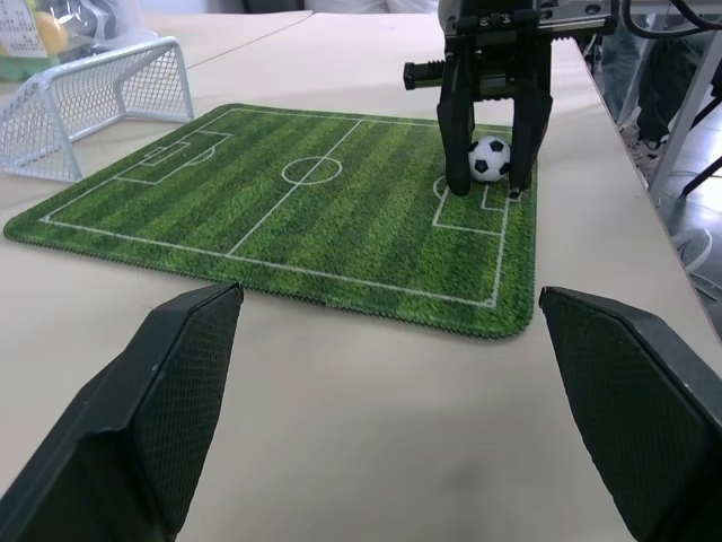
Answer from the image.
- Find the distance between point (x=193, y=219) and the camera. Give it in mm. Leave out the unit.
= 209
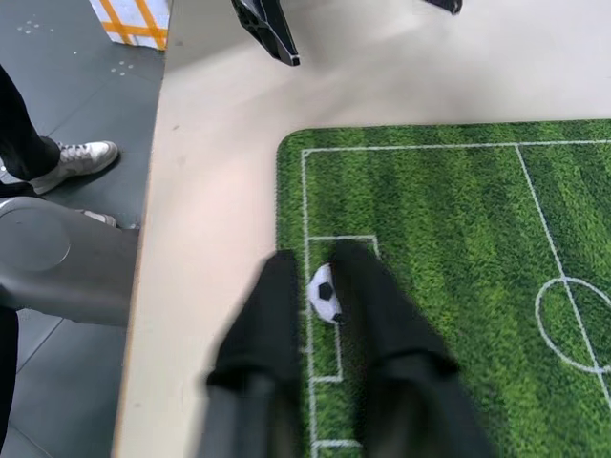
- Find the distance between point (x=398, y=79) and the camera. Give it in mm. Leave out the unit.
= 214
